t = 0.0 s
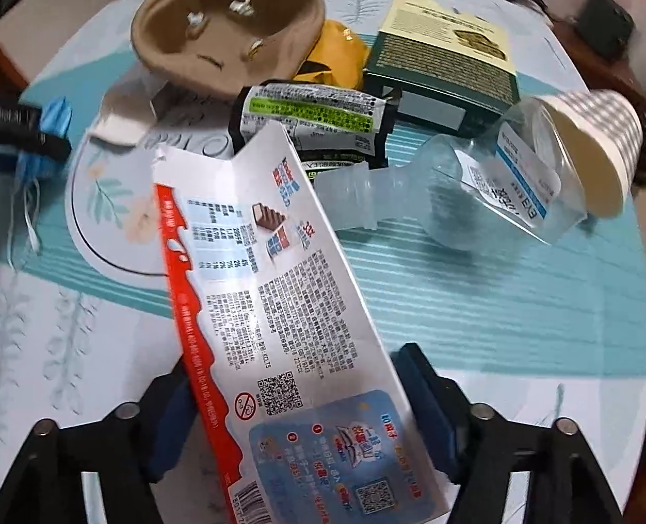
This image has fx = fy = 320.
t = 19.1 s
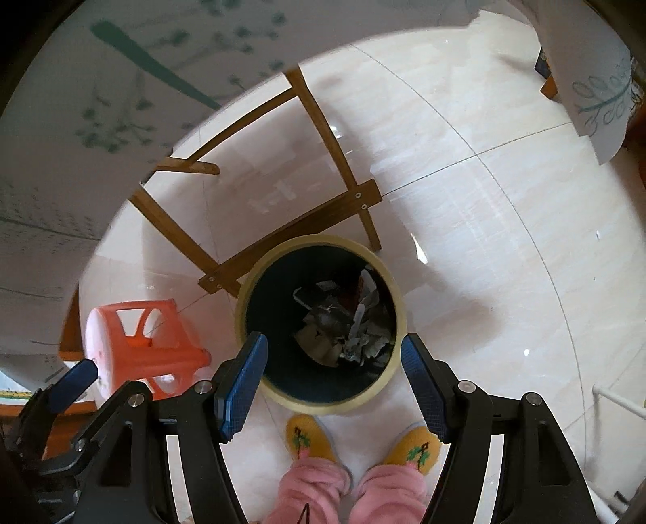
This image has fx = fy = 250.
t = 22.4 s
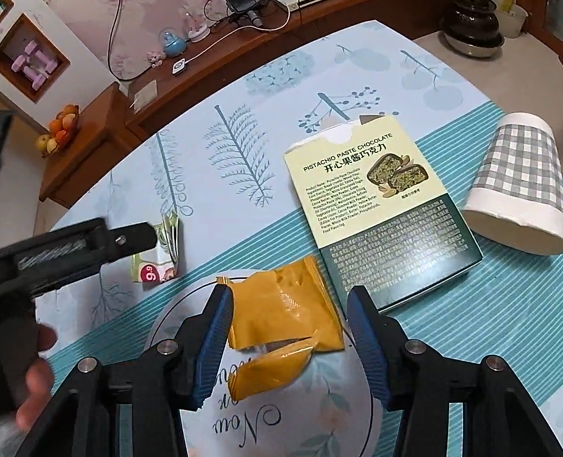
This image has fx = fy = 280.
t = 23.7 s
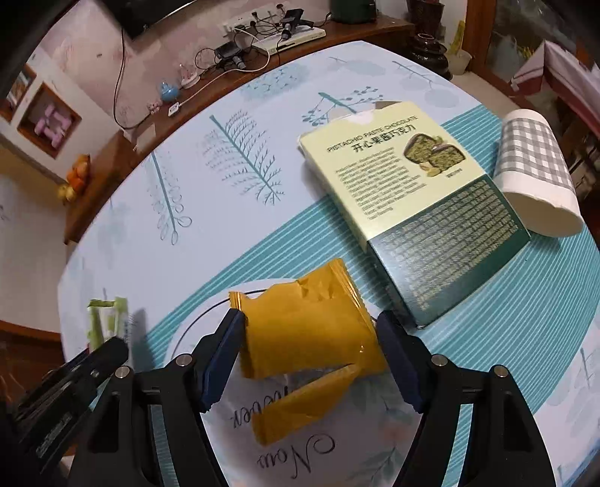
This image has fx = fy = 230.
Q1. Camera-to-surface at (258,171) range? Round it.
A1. 17 cm.

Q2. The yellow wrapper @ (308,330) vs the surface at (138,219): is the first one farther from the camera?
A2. Nope.

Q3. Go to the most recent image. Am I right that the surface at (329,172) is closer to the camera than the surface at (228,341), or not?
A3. Nope.

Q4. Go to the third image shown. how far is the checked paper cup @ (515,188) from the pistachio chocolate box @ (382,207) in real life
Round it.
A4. 9 cm.

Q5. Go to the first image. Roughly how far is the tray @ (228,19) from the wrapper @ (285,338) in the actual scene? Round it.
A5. 19 cm.

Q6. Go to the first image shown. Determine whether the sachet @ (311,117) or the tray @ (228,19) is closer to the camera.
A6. The sachet.

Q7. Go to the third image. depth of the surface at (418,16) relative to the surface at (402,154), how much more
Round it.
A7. 87 cm.

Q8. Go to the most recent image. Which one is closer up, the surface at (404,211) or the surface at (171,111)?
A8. The surface at (404,211).

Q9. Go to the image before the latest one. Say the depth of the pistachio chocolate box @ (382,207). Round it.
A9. 16 cm.

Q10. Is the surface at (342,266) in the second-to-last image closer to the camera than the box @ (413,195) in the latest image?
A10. Nope.

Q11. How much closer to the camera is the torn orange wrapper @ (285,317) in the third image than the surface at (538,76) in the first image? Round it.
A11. 3 cm.

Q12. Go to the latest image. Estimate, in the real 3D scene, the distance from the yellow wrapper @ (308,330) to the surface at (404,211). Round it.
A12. 7 cm.

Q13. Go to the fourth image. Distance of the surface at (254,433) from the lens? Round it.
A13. 11 cm.

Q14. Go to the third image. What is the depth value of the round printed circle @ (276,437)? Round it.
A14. 15 cm.

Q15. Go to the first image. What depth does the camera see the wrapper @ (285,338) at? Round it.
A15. 10 cm.

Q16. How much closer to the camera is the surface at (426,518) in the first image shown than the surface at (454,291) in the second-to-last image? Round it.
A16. 8 cm.

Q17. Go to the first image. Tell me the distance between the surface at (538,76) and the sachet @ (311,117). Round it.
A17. 22 cm.

